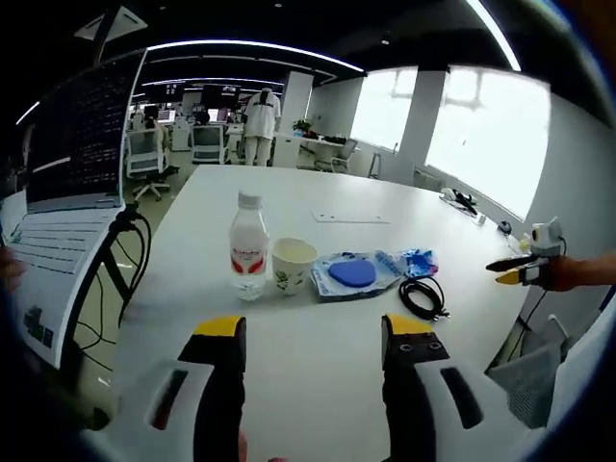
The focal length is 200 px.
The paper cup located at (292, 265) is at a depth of 29.4 centimeters.
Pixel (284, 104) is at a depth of 523.9 centimeters.
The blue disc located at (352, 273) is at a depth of 40.4 centimeters.
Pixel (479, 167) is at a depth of 187.8 centimeters.
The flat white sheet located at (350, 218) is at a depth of 67.4 centimeters.
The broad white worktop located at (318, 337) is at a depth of 27.5 centimeters.
